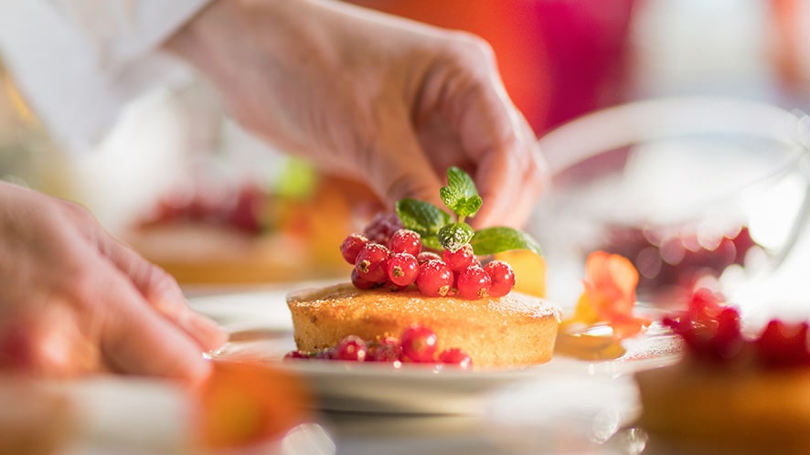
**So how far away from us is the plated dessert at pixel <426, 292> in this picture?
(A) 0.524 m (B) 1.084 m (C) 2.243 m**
A

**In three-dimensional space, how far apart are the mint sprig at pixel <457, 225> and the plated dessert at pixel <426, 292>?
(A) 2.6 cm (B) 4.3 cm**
A

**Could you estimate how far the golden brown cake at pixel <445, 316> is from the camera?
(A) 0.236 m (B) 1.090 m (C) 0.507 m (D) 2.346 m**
C

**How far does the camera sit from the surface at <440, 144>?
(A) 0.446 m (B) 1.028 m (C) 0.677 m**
C

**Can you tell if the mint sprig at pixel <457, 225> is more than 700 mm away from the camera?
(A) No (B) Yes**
A

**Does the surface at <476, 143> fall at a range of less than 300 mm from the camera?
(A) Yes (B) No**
B

